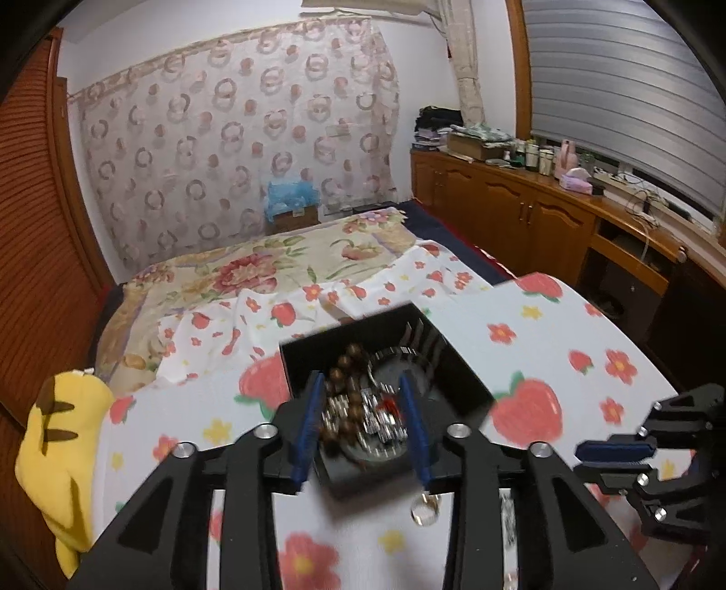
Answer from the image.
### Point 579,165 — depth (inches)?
39.9

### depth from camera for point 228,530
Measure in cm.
3.9

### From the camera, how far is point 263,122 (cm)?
147.7

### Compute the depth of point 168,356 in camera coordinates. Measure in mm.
587

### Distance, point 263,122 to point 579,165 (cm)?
194.5

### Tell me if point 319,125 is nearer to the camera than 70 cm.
No.

